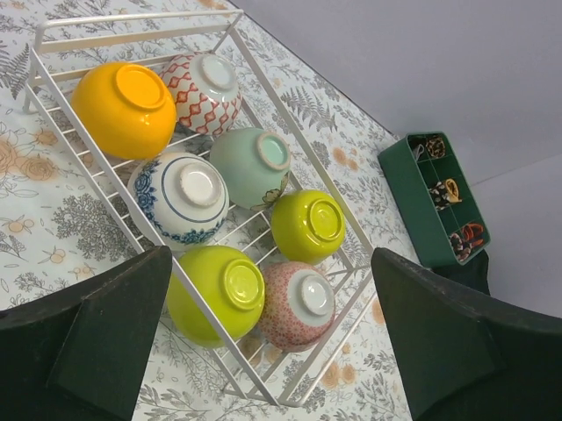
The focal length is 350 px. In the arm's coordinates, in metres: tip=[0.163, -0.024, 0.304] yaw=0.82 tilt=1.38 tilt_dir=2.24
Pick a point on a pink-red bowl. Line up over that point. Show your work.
Pink-red bowl: at (296, 304)
Where the gripper would land: (98, 323)
Offset right in the picture ~ 0.181 m
Offset up in the picture ~ 0.028 m
Picture right, in the arm's axes = (cos(yaw), sin(yaw)) = (cos(0.82), sin(0.82)) = (0.682, 0.731)
Picture up, in the arm's axes = (-sin(yaw), cos(yaw)) = (-0.731, 0.682)
Move = offset right * picture right + offset up * picture up = 0.181 * (0.682, 0.731) + 0.028 * (-0.731, 0.682) = (0.103, 0.151) m
New position = tip + move = (0.163, -0.024) + (0.103, 0.151) = (0.266, 0.127) m
Length of the move = sqrt(0.103**2 + 0.151**2) = 0.183 m
Lined up already (within 0.02 m)? 0.183 >= 0.02, so no
